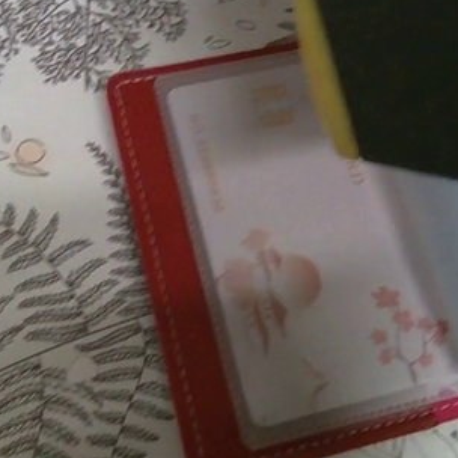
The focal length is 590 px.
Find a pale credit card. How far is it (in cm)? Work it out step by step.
Pixel: (330, 324)
Edges: (258, 70), (358, 402)
Apparent size = √((358 - 258)² + (402 - 70)²) = 347 px
Actual size ≈ 9.1 cm
Depth = focal length × actual size / apparent size = 590 × 9.1 / 347 = 15.5 cm
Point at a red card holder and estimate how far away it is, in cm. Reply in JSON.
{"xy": [219, 457], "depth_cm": 13.4}
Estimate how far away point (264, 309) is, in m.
0.14
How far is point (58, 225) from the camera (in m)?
0.15
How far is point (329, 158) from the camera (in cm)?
15.9
